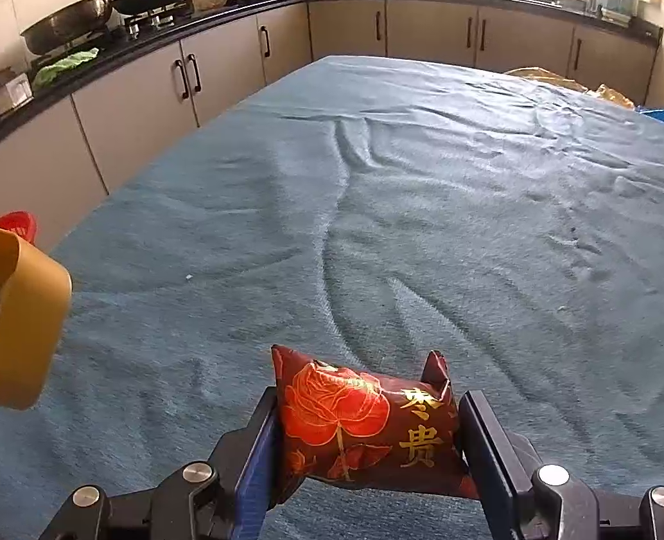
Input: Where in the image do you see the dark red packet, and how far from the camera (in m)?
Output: 373,432, 0.09 meters
